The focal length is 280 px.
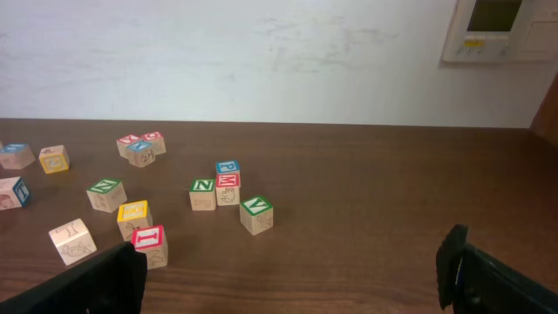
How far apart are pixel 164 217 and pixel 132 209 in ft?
0.149

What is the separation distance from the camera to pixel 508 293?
66 mm

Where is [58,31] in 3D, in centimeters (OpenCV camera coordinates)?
(-41.9, -23.9, 53.9)

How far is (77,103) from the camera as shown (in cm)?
61.1

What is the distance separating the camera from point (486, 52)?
0.551 meters

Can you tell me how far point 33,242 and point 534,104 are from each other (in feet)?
2.990

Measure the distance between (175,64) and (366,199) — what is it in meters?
0.447

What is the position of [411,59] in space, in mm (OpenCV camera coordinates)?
(272, -194, 565)

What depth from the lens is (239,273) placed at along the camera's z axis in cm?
29.1

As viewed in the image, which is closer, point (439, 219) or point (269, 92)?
point (439, 219)

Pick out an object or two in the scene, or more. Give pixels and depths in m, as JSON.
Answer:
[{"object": "wall panel", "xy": [505, 31], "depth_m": 0.531}]

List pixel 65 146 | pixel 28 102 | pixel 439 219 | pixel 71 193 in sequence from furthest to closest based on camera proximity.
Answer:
1. pixel 28 102
2. pixel 65 146
3. pixel 71 193
4. pixel 439 219

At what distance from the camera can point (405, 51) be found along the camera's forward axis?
0.557m

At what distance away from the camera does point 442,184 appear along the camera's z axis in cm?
43.6

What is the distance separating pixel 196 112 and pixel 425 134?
0.494 metres

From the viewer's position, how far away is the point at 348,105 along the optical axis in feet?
2.010

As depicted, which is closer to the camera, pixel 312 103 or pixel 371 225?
pixel 371 225

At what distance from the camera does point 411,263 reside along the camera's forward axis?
0.305m
